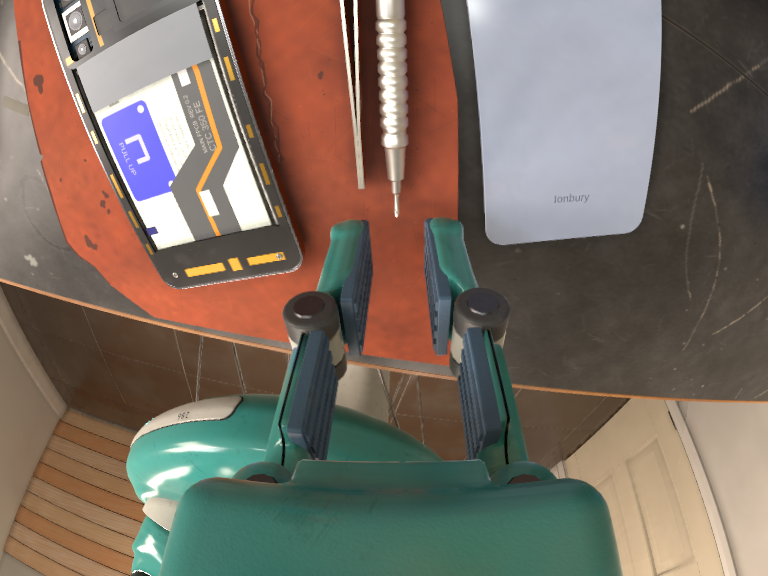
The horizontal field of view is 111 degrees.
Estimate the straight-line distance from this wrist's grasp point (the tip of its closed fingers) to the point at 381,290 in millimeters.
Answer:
54

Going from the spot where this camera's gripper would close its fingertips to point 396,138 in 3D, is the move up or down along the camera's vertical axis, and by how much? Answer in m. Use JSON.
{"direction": "up", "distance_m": 0.046}

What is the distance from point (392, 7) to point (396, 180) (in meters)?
0.063

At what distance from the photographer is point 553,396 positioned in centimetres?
151.6

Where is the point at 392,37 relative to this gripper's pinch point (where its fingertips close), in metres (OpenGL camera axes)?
(-0.002, 0.074, 0.027)

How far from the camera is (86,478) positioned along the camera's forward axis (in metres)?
1.615

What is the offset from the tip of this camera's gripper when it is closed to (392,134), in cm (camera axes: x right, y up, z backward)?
(-0.2, 4.8, 0.4)

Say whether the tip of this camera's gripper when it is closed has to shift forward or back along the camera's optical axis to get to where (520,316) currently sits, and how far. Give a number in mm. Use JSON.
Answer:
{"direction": "forward", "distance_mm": 64}

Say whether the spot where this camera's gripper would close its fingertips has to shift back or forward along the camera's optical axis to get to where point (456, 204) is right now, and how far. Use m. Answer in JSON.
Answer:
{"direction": "forward", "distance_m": 0.022}

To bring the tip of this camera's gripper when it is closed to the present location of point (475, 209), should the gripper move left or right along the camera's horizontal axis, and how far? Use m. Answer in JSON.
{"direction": "right", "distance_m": 0.034}

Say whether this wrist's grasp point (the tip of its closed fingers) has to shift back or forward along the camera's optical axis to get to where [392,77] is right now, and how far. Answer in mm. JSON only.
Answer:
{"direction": "back", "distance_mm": 17}

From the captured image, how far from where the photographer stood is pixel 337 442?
1.273 feet

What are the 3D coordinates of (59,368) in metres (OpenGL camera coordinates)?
(-1.749, -0.434, -1.613)

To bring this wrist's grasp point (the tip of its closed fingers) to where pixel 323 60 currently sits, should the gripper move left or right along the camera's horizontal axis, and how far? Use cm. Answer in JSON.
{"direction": "left", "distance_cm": 2.6}

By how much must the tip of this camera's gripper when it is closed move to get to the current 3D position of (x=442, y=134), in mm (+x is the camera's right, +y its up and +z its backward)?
(17, 51, -4)

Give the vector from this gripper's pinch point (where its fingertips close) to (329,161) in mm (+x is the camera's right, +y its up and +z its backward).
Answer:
(-26, 43, -12)

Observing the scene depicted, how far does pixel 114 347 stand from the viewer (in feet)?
4.732

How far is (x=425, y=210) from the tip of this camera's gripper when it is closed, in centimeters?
3.8
